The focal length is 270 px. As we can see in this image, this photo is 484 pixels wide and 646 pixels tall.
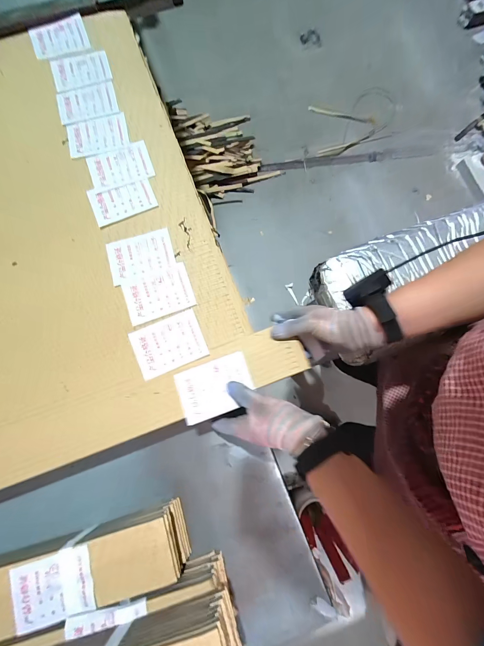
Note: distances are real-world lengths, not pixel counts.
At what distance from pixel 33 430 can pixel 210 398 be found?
0.260m

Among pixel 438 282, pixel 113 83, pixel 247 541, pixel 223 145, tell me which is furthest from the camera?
pixel 223 145

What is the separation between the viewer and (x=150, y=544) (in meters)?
0.368

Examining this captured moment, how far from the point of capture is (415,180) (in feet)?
4.593

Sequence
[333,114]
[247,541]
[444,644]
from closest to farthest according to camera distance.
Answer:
[444,644], [247,541], [333,114]

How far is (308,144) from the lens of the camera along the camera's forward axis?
1.363m

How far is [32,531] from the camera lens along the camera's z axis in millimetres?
426

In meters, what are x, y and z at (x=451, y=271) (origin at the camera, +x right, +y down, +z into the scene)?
(0.260, -0.063, 0.341)

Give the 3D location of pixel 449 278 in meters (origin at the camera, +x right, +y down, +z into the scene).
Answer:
(0.256, -0.054, 0.338)

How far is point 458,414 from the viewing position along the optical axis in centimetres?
24.2

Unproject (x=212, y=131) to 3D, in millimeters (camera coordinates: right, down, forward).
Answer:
(-138, -900, 1292)

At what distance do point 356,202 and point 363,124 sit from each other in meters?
0.376

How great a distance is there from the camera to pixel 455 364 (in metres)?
0.260

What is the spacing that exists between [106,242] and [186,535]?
47.3 centimetres

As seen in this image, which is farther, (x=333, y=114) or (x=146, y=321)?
(x=333, y=114)

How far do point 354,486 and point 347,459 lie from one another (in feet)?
0.090

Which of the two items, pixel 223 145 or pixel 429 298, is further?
pixel 223 145

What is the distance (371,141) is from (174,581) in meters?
1.800

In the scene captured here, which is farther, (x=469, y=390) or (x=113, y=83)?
(x=113, y=83)

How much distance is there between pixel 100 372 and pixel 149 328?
0.320 ft

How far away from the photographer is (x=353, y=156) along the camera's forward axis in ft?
4.551

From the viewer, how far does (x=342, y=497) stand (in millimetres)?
292

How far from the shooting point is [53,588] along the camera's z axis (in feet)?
1.187
